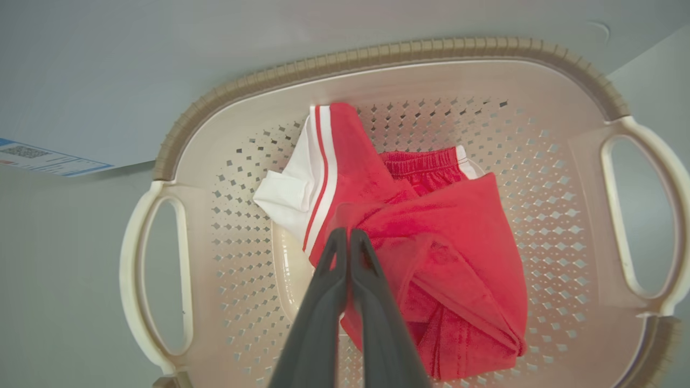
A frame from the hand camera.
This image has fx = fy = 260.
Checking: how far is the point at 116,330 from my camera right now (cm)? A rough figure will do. ~23 cm.
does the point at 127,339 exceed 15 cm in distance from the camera Yes.
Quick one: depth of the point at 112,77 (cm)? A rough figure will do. ~14 cm.
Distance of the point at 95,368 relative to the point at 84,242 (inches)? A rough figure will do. ~5 in.
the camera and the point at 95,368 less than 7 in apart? No.
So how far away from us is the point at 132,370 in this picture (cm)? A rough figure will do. ~23 cm.
